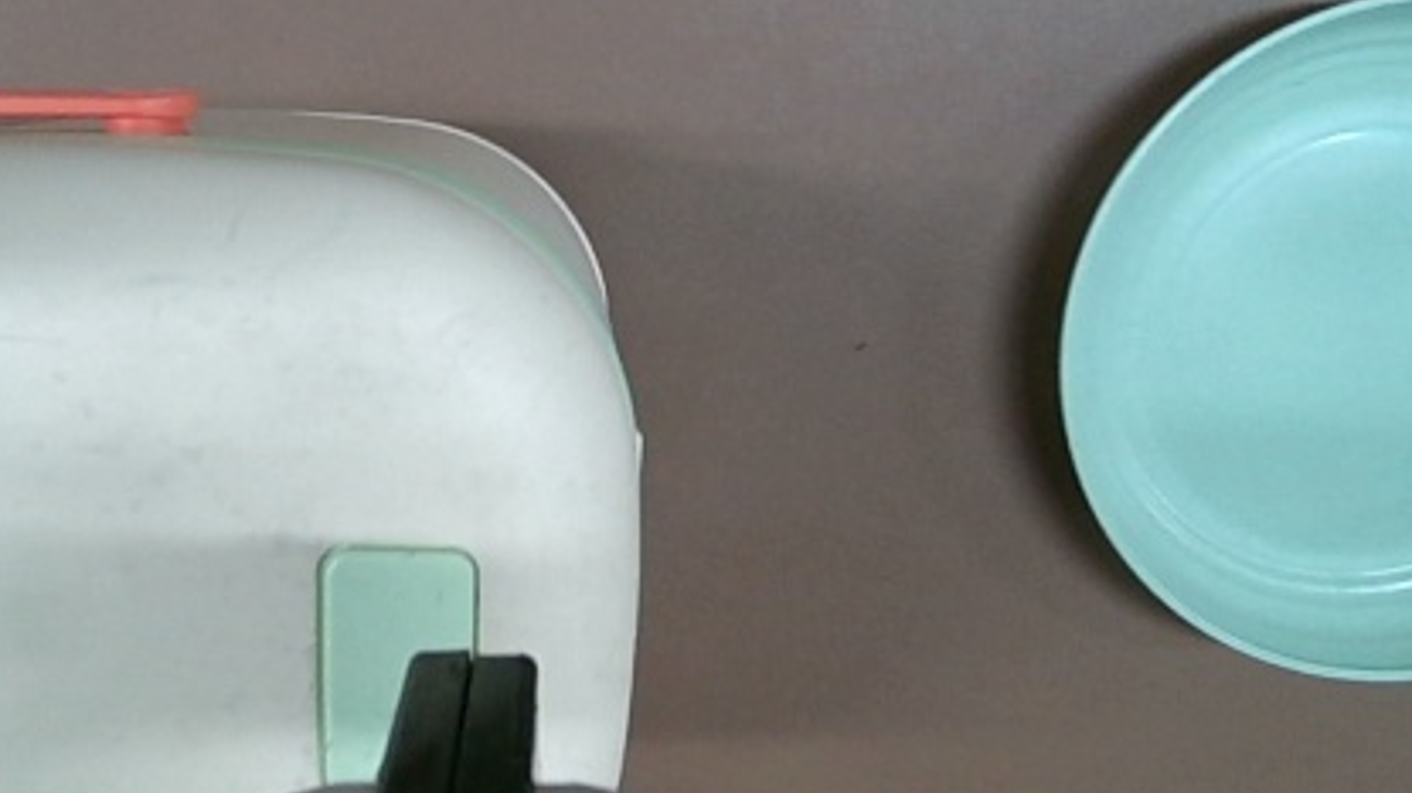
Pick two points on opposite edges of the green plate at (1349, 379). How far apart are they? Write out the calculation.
True size ~ 19.3 cm
Opposite edges: (1350, 5), (1350, 675)
Size in the image = 675 - 5 = 670 px
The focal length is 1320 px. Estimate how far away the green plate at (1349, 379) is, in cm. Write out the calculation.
Distance = focal length * true size / size in the image = 1320 * 19.3 / 670 = 38.0 cm
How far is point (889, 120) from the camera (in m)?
0.376
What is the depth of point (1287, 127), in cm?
36.5
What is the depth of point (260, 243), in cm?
20.7
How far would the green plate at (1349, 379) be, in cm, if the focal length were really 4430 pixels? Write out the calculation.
Distance = focal length * true size / size in the image = 4430 * 19.3 / 670 = 127.6 cm
